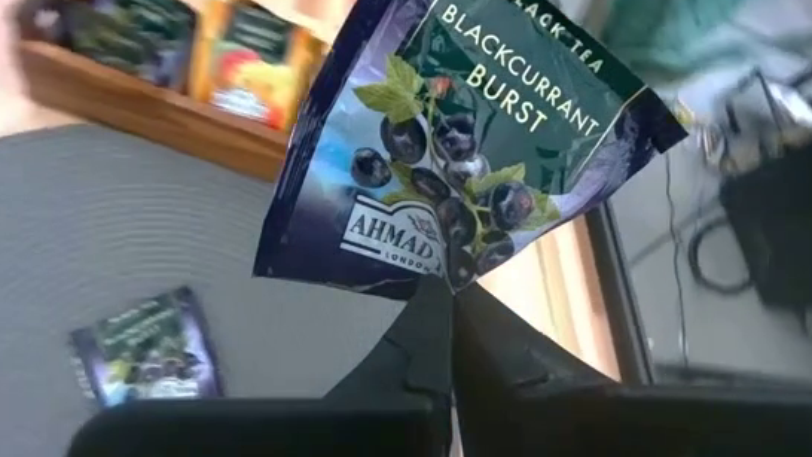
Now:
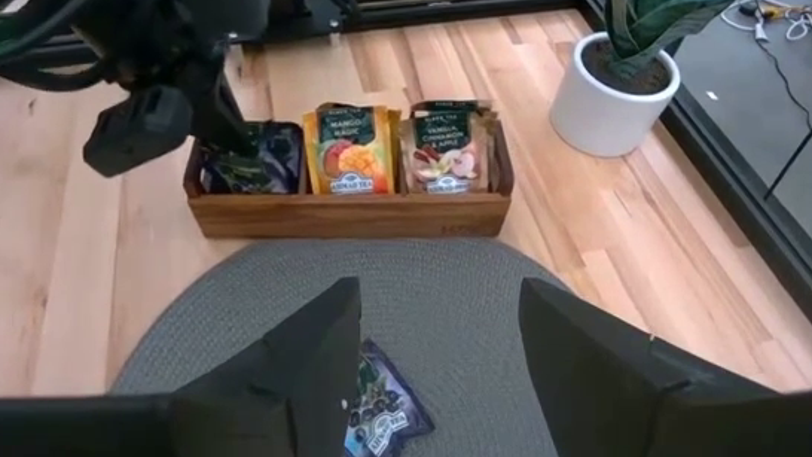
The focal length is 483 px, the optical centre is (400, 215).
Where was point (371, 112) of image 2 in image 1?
[291, 30]
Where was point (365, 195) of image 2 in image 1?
[251, 123]
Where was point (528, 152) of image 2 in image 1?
hidden
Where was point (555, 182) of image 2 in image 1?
hidden
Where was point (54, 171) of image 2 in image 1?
out of view
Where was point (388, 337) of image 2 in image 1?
[214, 290]
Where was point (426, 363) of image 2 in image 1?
[246, 334]
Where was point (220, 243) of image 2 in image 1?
[42, 109]
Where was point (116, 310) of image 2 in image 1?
out of view
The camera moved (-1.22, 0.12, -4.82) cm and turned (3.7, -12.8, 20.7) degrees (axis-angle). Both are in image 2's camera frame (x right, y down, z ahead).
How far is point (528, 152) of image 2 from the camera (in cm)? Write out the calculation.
Match in image 1: hidden, so can't triangulate
Estimated depth ≈ 46.6 cm
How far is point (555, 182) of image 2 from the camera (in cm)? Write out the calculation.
Match in image 1: hidden, so can't triangulate
Estimated depth ≈ 44.8 cm
